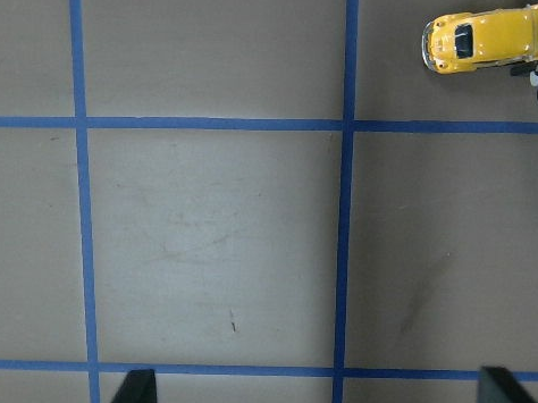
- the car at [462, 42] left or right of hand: right
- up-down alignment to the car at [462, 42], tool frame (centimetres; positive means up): 14.3
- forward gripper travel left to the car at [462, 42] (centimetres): 25.6
